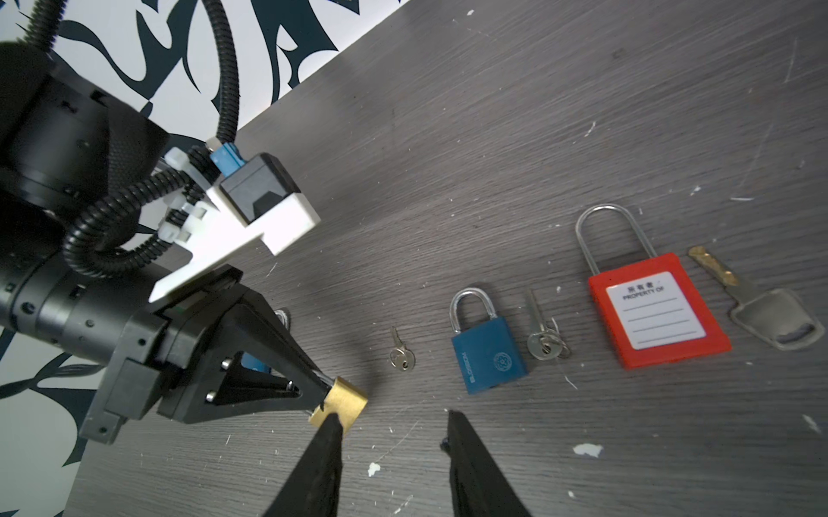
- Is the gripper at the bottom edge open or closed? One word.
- Open
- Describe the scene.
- Padlocks and keys are spread over a worn, dark wood-grain surface, including a red padlock with a white label and a blue one. On the left, a black robot arm has its gripper at a small gold-coloured padlock. A white cloth or sheet with a dark pattern is behind the arm.
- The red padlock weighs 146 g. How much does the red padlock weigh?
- The red padlock weighs 146 g.
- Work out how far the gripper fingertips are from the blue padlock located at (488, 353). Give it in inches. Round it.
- 4 inches
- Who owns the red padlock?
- Can't tell from the photo.
